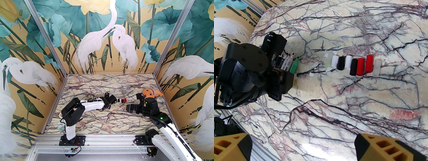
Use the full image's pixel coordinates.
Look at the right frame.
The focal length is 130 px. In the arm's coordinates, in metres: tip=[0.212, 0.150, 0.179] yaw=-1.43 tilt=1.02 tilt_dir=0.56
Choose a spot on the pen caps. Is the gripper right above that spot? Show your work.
Pen caps: pixel (354, 64)
Going straight down, the gripper lands at: (354, 124)
Offset right in the picture: about 0.016 m
Offset up in the picture: about 0.131 m
Picture right, in the arm's axes = (cos(yaw), sin(yaw)) = (cos(-1.43), sin(-1.43)) = (0.140, -0.990)
Picture up, in the arm's axes = (-sin(yaw), cos(yaw)) = (0.990, 0.140)
Move = offset right * picture right + offset up * picture up = 0.016 * (0.140, -0.990) + 0.131 * (0.990, 0.140) = (0.132, 0.003) m
New position = tip + move = (0.212, 0.150) + (0.132, 0.003) = (0.344, 0.153) m
Distance to move = sqrt(0.132^2 + 0.003^2) = 0.132 m
Lined up (within 0.02 m)? 0.132 >= 0.02, so no
